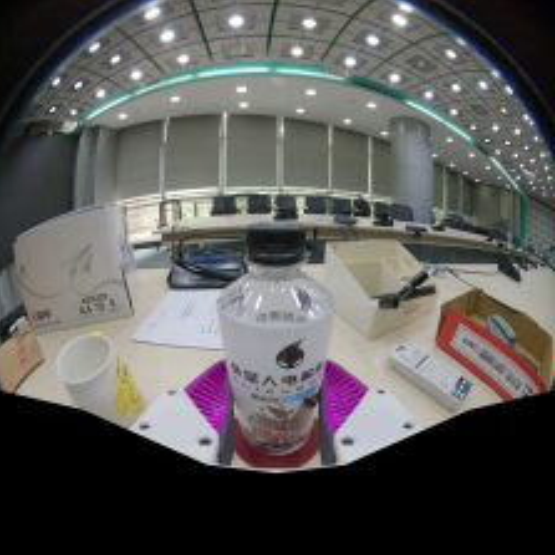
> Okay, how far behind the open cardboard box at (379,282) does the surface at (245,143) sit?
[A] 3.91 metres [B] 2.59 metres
[A] 3.91 metres
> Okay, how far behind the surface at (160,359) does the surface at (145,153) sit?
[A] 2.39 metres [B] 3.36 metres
[B] 3.36 metres
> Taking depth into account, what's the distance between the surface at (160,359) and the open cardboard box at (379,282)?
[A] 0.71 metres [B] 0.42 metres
[B] 0.42 metres
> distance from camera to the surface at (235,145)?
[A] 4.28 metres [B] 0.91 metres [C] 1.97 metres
[A] 4.28 metres
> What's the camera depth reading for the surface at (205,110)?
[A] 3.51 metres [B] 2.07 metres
[A] 3.51 metres
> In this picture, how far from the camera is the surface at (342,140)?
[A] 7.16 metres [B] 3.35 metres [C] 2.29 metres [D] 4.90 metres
[D] 4.90 metres
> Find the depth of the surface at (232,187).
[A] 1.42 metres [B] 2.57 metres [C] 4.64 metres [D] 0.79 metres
[C] 4.64 metres
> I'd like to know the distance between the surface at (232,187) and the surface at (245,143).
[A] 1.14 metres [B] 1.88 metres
[A] 1.14 metres
